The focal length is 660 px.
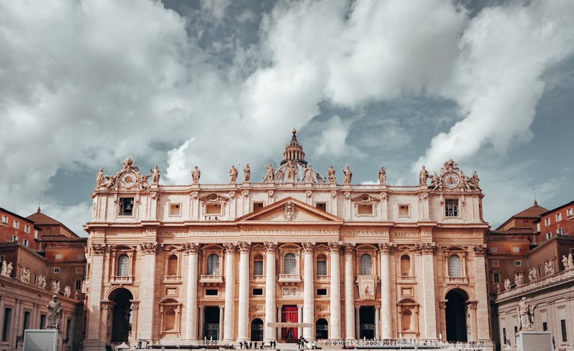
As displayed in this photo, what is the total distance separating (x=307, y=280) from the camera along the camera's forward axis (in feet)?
258

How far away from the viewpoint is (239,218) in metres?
79.9

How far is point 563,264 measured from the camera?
67188 mm

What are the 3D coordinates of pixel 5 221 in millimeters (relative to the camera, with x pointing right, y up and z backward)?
(-32966, -5343, -77562)

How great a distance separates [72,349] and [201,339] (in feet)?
51.5

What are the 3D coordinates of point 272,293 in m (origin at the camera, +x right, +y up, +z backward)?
(-1.67, -13.98, -78.50)

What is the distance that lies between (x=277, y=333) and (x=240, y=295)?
6222 millimetres

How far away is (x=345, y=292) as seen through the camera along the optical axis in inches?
3110

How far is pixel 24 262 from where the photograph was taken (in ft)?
255

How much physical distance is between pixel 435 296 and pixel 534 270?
11752mm

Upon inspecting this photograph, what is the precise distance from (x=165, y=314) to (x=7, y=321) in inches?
825

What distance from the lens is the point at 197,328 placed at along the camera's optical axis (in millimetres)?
78500

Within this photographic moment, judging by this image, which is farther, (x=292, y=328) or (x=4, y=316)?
(x=292, y=328)

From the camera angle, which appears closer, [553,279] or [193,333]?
[553,279]

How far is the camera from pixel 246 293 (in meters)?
78.5

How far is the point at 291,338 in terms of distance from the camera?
78.2 m

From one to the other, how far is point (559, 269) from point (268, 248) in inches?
1292

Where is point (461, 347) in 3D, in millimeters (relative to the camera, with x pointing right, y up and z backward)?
(18179, -17999, -69125)

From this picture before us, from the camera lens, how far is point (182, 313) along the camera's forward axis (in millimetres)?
79125

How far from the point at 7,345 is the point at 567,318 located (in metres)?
51.6

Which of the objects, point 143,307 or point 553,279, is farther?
point 143,307
